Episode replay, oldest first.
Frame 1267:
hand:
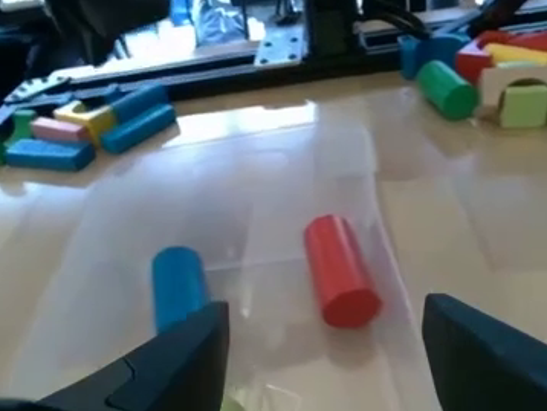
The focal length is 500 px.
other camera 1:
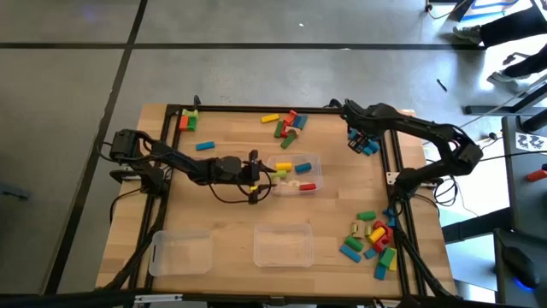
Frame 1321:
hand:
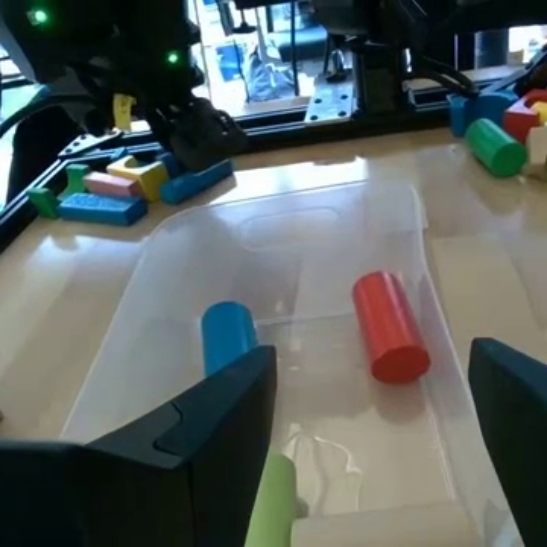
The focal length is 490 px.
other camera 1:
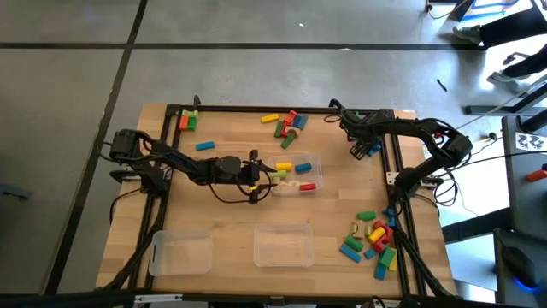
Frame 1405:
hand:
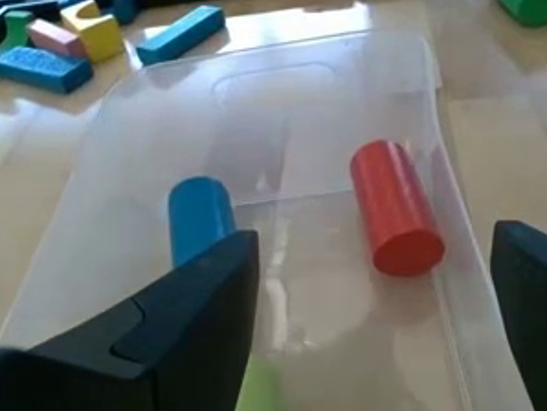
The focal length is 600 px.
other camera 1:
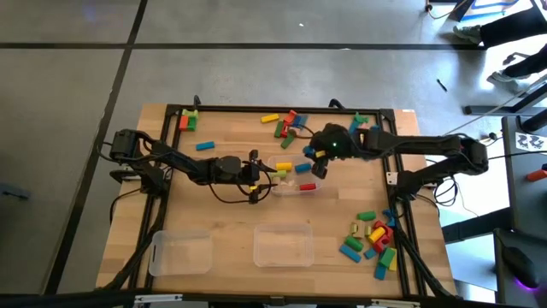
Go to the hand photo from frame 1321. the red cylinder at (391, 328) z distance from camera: 24 cm
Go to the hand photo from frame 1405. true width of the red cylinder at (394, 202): 3 cm
